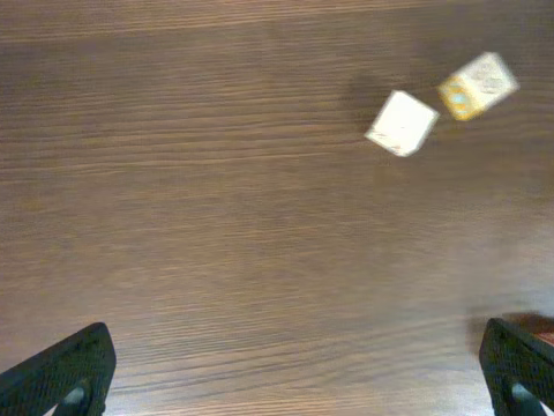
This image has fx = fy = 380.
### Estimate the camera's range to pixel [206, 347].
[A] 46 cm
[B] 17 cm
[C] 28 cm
[C]

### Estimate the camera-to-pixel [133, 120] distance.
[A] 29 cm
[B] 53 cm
[A]

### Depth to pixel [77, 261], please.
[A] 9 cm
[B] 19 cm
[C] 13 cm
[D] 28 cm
[D]

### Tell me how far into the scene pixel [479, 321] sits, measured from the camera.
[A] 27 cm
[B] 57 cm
[A]

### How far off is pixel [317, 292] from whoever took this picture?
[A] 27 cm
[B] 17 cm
[A]

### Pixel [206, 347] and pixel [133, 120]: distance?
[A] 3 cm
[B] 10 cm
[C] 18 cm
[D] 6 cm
[C]

